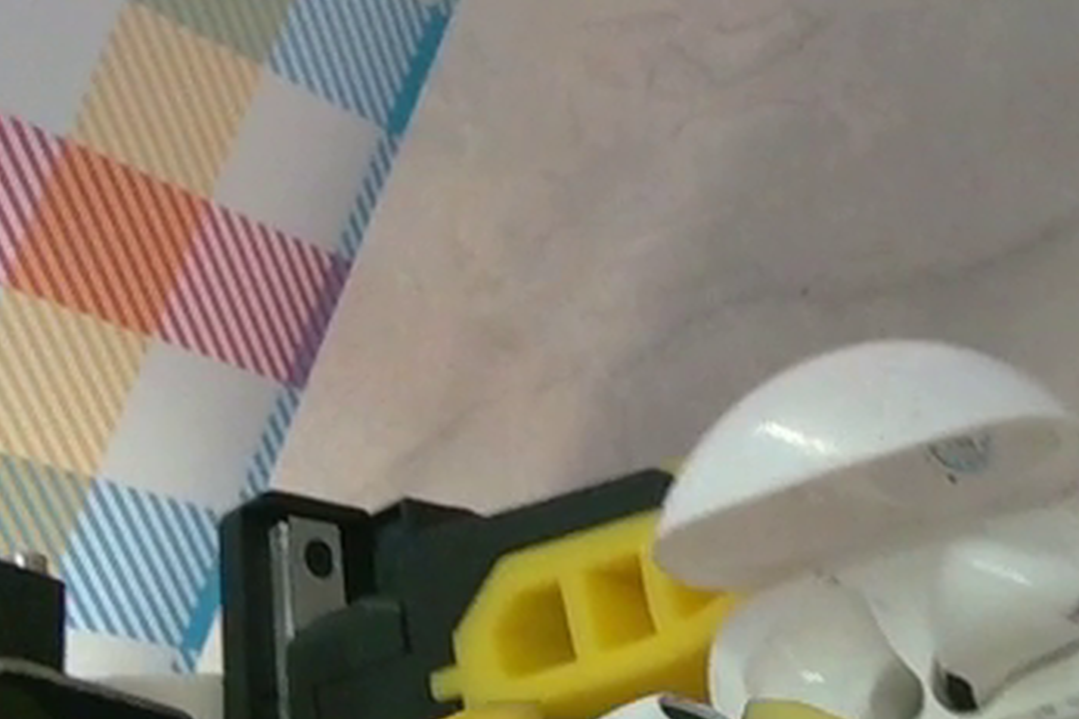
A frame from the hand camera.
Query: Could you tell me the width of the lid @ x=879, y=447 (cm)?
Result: 2.2
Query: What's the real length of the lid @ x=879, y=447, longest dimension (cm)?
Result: 4.1
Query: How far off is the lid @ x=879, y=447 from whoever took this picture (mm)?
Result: 118
